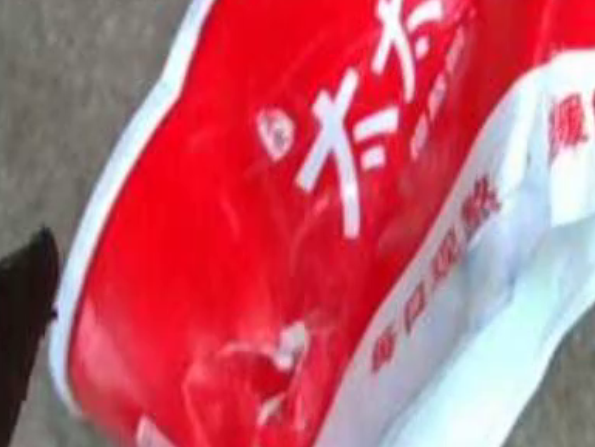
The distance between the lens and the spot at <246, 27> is 15.2cm.
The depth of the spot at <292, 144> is 14.8cm.
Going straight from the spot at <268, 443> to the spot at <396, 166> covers 4.9cm.
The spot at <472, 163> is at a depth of 12.7cm.
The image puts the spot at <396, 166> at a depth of 13.9cm.
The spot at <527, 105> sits 12.0cm from the camera.
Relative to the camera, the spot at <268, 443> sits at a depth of 15.0cm.
